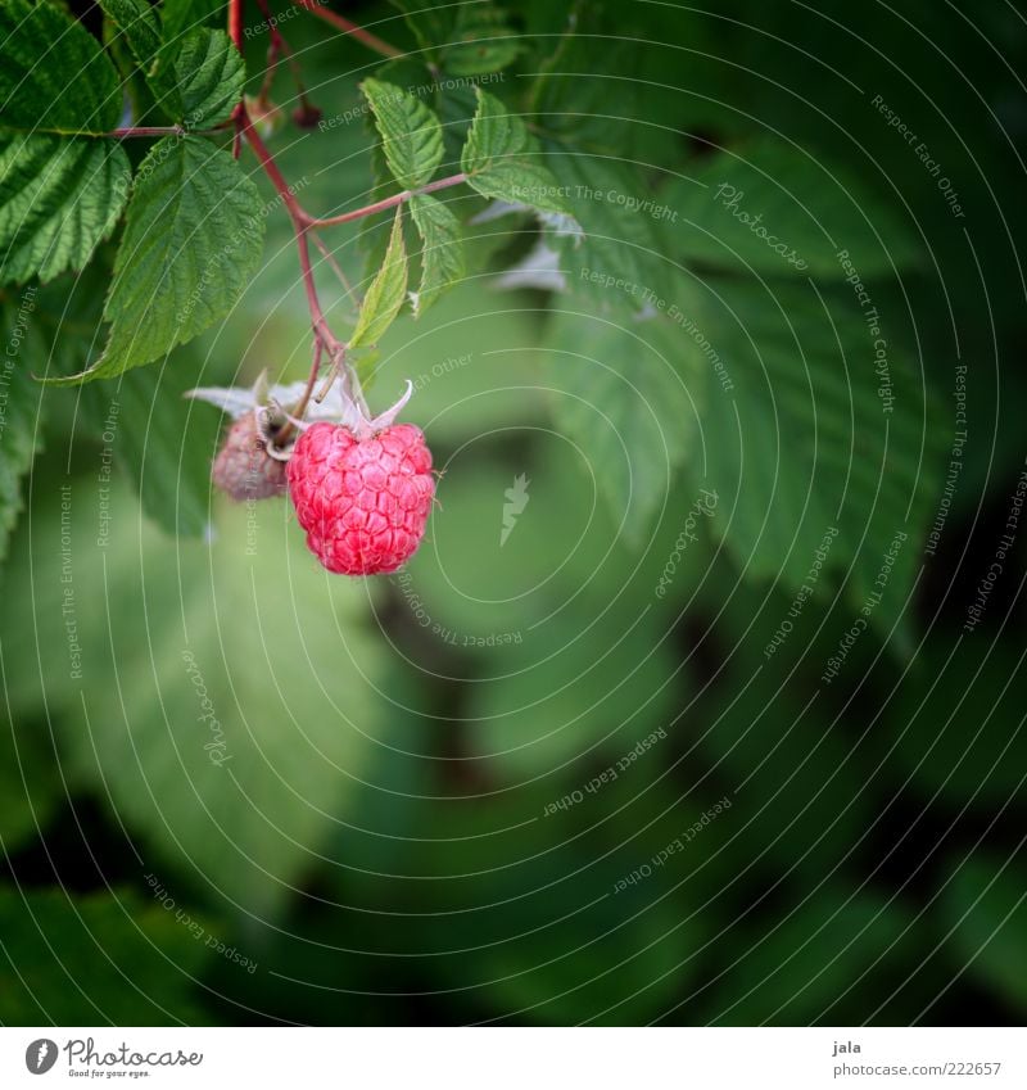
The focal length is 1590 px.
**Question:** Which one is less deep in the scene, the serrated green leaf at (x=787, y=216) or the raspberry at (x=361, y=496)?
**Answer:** The raspberry

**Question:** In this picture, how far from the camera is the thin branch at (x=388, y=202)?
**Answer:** 20.0 cm

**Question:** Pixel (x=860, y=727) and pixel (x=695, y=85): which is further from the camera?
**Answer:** Pixel (x=860, y=727)

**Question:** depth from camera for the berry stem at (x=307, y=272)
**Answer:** 20.5 cm

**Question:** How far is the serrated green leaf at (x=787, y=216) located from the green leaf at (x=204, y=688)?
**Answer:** 13.0 cm

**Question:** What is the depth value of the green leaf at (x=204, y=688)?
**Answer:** 28.3 cm

